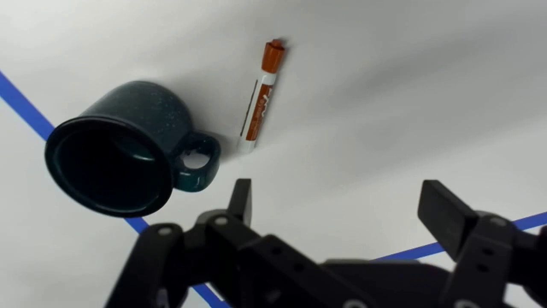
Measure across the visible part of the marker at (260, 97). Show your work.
Physical size ~ 13.0 cm
Endpoints: (244, 153), (277, 39)
Size in pixels = sqrt((277 - 244)**2 + (153 - 39)**2) = 119 px
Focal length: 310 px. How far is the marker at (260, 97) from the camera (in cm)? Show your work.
Distance = focal length * physical size / size in pixels = 310 * 13.0 / 119 = 33.9 cm
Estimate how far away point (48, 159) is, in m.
0.26
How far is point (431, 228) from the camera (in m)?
0.15
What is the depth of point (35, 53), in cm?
30.1
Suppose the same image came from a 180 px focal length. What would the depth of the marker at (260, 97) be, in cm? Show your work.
Distance = focal length * physical size / size in pixels = 180 * 13.0 / 119 = 19.7 cm
